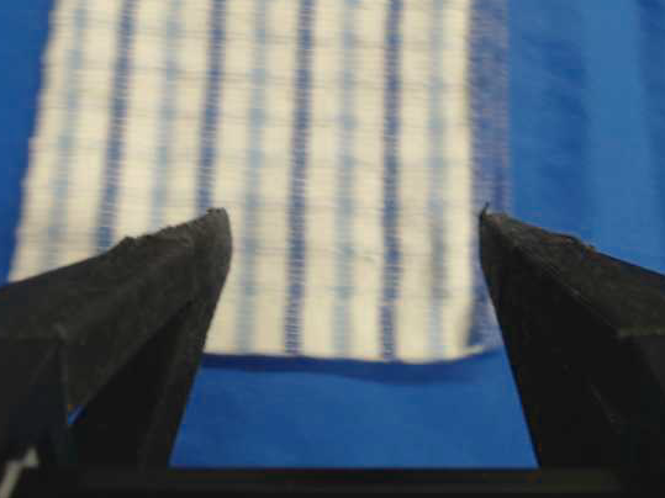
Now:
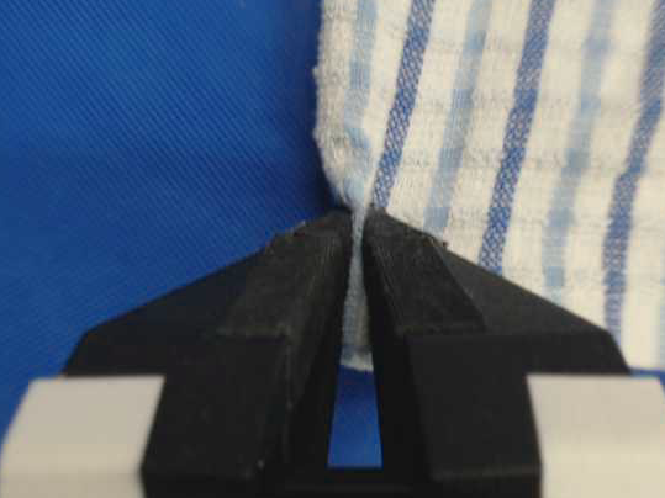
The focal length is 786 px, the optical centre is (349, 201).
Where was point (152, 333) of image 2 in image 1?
on the gripper
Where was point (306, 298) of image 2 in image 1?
on the gripper
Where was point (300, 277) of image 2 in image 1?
on the gripper
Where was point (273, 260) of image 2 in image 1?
on the gripper
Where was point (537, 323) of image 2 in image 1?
on the gripper
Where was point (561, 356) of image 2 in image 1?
on the gripper
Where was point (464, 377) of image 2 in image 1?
on the gripper
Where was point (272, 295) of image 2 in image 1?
on the gripper
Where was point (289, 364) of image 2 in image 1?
on the gripper
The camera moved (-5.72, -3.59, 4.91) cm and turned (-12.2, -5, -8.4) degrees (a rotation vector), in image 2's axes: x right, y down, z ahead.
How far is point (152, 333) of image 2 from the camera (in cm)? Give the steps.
In image 1: it moves with the camera, so can't triangulate
Depth by eye ≈ 8.9 cm
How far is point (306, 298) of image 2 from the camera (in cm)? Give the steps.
In image 1: it moves with the camera, so can't triangulate
Depth by eye ≈ 10.0 cm
